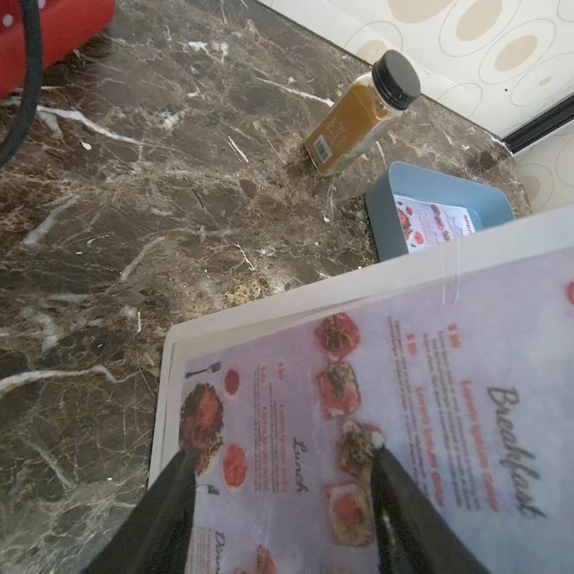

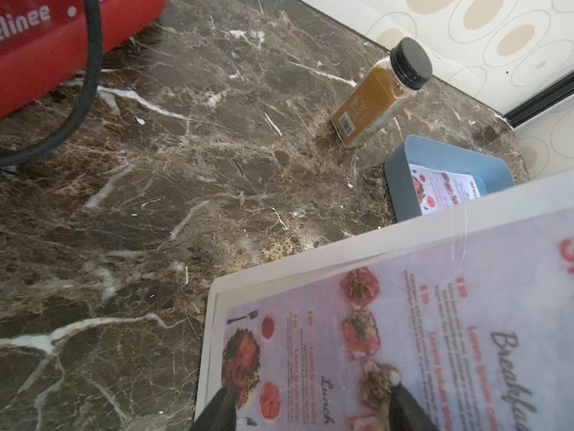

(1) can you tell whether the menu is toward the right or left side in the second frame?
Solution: right
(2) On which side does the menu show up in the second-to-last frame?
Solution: right
